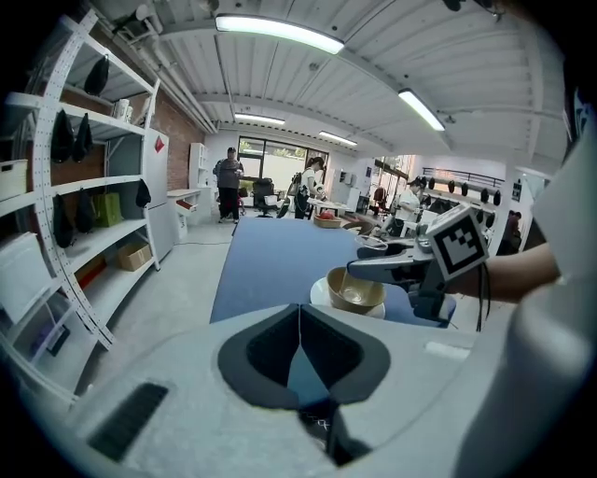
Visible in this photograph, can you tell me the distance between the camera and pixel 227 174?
8.452 feet

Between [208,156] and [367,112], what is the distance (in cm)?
444.0

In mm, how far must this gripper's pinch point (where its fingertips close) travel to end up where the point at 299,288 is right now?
193

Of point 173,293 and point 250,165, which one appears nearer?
point 173,293

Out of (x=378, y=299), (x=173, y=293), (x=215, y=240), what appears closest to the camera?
(x=378, y=299)

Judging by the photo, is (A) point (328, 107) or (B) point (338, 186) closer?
(A) point (328, 107)

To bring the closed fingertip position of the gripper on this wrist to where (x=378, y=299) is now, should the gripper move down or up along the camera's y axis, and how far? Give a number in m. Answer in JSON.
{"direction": "down", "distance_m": 0.062}

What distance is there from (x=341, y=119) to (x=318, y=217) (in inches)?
147.77

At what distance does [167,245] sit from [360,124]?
4.83m

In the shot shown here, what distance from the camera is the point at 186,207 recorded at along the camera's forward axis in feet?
6.16

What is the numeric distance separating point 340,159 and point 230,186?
4.49 metres

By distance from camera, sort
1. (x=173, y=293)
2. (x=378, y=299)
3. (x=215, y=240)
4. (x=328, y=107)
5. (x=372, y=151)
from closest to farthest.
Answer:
(x=378, y=299), (x=173, y=293), (x=215, y=240), (x=328, y=107), (x=372, y=151)

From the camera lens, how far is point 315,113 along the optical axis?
2.81 m

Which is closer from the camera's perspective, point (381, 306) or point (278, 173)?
point (381, 306)

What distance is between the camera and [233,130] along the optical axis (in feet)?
12.58

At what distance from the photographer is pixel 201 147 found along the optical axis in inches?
112.94

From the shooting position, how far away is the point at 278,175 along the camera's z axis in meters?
5.05

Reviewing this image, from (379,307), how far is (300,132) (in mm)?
5615

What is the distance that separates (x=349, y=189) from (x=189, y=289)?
600.9 cm

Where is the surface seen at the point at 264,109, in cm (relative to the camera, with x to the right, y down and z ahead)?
(-88.9, -328.5, 288.4)

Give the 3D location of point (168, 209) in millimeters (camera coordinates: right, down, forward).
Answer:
(-1861, -377, 1574)

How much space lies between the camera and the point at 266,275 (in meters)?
0.32

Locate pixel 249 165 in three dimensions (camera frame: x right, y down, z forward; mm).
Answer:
(-1790, -2562, 4675)

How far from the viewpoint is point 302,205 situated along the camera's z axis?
2181 millimetres

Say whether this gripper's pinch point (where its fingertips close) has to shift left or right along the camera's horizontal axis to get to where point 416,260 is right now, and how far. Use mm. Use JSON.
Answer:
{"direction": "right", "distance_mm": 139}

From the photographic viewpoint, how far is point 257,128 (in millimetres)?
4004

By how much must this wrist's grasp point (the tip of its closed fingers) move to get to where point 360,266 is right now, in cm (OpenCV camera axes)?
(8.4, -0.8, 8.8)
